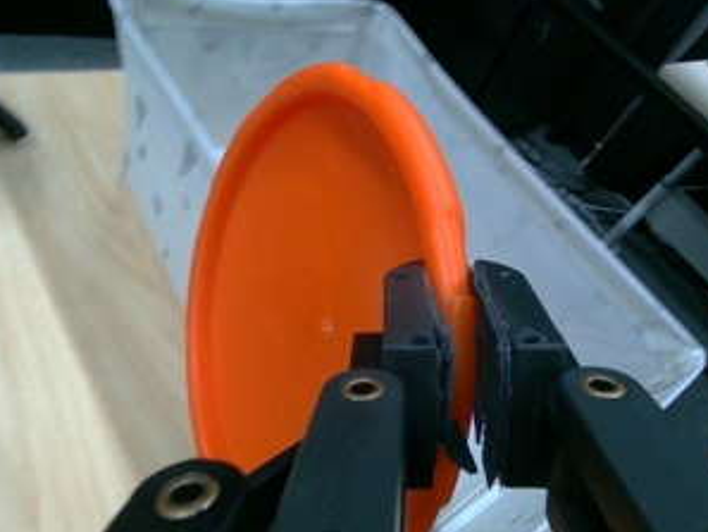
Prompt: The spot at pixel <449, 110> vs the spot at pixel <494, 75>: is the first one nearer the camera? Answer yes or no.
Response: Yes

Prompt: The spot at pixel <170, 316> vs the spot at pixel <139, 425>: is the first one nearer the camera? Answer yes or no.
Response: No

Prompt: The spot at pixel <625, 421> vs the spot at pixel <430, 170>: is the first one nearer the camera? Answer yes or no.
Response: Yes

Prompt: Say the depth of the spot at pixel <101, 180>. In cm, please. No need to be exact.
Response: 54cm

